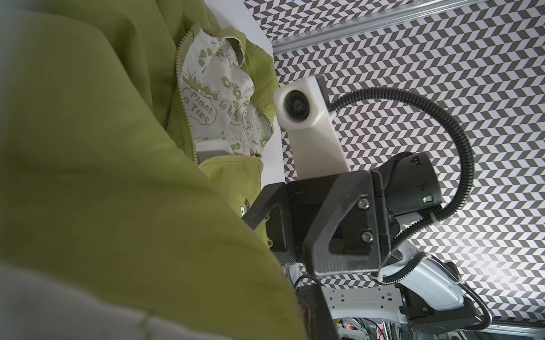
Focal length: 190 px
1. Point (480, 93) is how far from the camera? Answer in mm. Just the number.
579
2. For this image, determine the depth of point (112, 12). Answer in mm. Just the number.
132
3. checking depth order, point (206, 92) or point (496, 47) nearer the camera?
point (206, 92)
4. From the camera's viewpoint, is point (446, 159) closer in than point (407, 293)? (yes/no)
no
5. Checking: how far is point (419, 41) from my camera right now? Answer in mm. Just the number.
606
